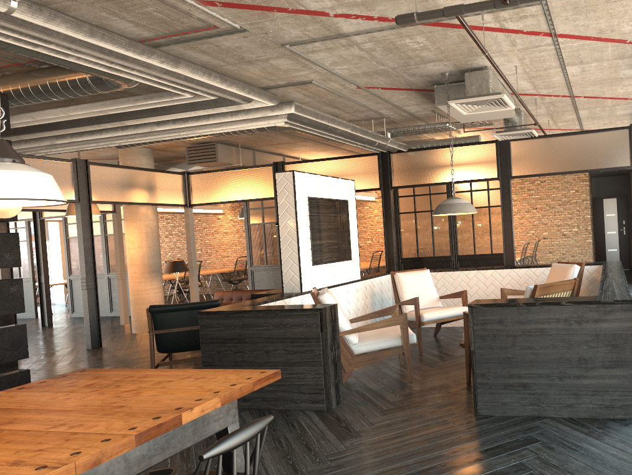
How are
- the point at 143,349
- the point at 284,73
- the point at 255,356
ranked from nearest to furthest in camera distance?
the point at 255,356 → the point at 284,73 → the point at 143,349

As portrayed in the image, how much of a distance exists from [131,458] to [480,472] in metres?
1.79

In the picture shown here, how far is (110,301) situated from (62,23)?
10217mm

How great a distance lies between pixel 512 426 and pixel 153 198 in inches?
313

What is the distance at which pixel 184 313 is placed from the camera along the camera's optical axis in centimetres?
628

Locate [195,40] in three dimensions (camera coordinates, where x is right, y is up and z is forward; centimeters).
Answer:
(-95, 164, 486)

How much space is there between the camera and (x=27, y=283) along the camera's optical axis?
14.4 metres

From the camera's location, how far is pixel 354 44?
480cm

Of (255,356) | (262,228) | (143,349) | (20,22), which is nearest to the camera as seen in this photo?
(20,22)

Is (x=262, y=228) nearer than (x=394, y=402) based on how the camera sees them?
No

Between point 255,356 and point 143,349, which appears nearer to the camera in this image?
point 255,356

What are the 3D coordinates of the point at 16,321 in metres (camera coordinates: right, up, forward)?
(-4.40, -1.31, 9.84)

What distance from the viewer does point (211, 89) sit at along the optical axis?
4974mm

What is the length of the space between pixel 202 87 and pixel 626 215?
1207cm

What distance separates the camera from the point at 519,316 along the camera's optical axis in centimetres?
346

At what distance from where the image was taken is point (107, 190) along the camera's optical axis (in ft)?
30.4

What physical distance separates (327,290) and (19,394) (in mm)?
2844

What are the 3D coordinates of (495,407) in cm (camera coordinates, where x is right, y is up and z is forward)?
(126, -124, 357)

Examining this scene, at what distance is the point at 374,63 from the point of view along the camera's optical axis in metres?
5.32

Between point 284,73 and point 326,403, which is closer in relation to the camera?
point 326,403

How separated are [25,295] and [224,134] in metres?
9.27

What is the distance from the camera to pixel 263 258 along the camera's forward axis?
11100 millimetres

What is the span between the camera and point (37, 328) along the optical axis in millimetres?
12157
